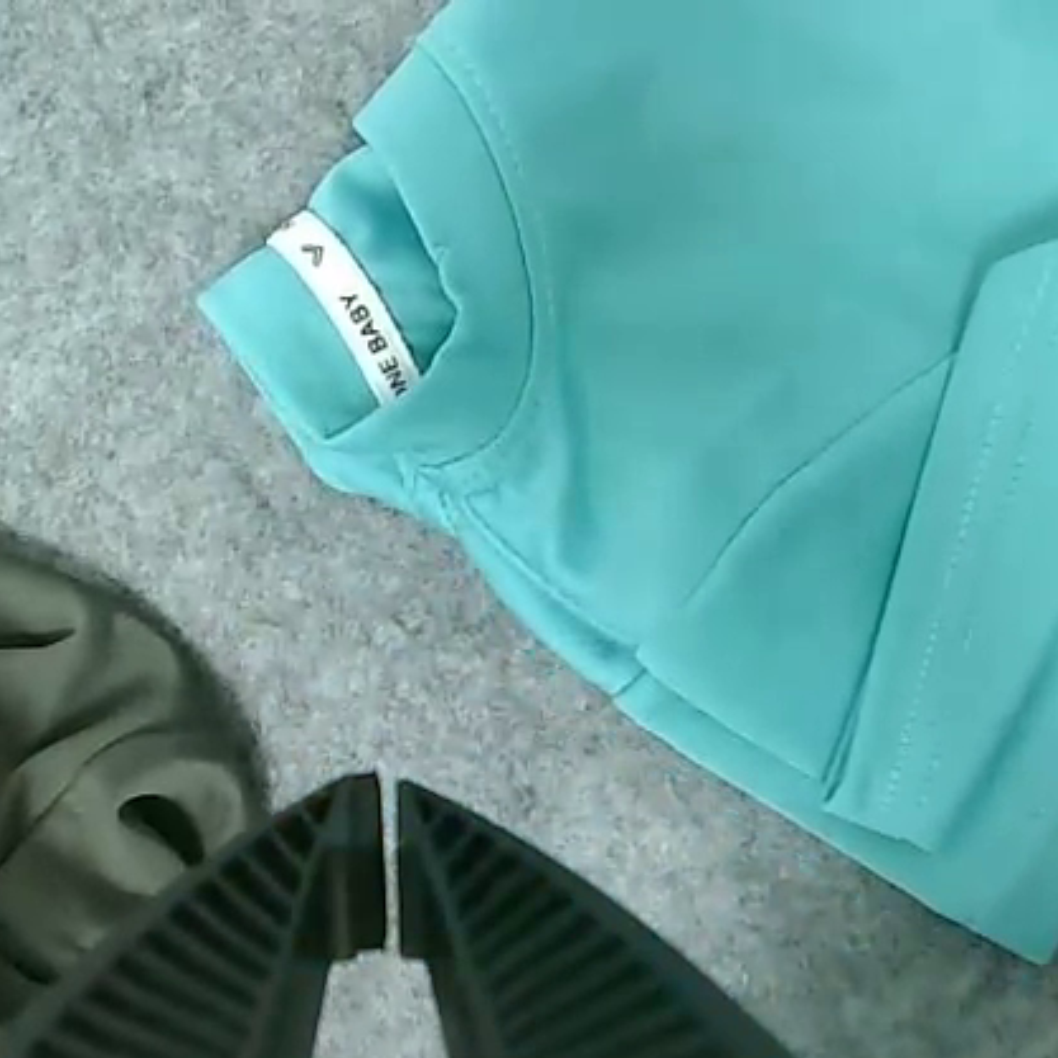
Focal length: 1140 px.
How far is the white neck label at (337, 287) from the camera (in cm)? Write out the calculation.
True size ≈ 3.9 cm
Endpoints: (289, 219), (407, 387)
Size in the image = √((407 - 289)² + (387 - 219)²) = 205 px
Depth = focal length × true size / size in the image = 1140 × 3.9 / 205 = 21.7 cm
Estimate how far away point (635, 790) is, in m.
0.244
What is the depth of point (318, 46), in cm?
24.6
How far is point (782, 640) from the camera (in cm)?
23.5
